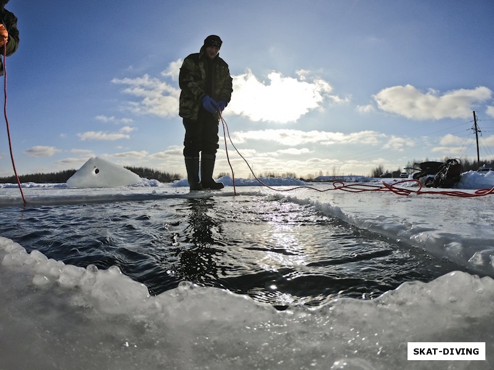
Which is the more faraway one, the black rubber boot at (209, 172) or point (401, 317)?
black rubber boot at (209, 172)
Which is the more faraway one, point (414, 316) or the man standing on ice at (203, 110)?
man standing on ice at (203, 110)
Which is the more faraway one, point (472, 281) or point (199, 64)?
point (199, 64)
What is the direct line distance between the camouflage jacket at (199, 83) and the man standing on ice at (203, 110) (meters)? Just the number.
0.3
How far does the camera sit from the camouflage jacket at (199, 83) (meters)? Just the number.
3.8
Please compute the straight-line distance between the black rubber boot at (209, 172) and point (199, 64). (Unit: meters) Just the number.
1.2
